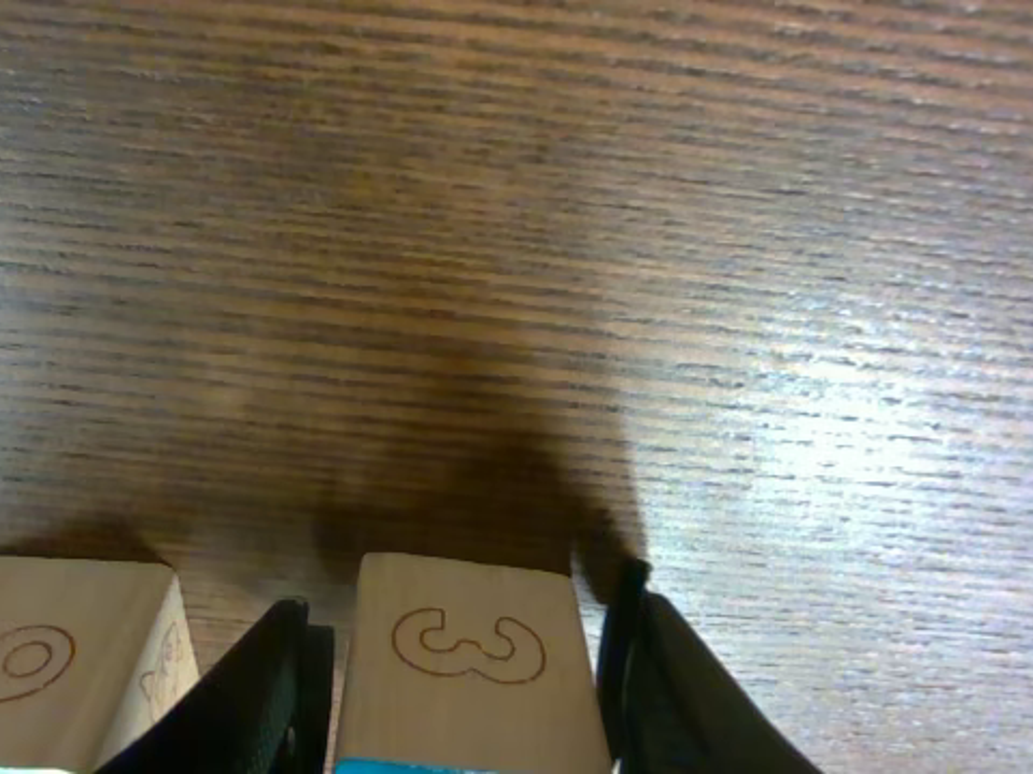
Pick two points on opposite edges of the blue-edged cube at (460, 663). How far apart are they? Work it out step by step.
Actual span: about 2.9 cm
Edges: (349, 656), (590, 672)
Span in the image = sqrt((590 - 349)^2 + (672 - 656)^2) = 242 px
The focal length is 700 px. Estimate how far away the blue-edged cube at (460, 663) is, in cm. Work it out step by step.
Depth = focal length * actual span / span in the image = 700 * 2.9 / 242 = 8.4 cm
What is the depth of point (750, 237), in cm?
7.3
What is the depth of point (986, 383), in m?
0.08
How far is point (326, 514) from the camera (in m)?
0.09
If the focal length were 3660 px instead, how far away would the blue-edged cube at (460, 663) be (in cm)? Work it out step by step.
Depth = focal length * actual span / span in the image = 3660 * 2.9 / 242 = 43.9 cm
